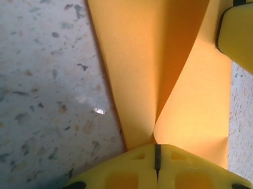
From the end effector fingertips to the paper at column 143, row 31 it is 51 mm.
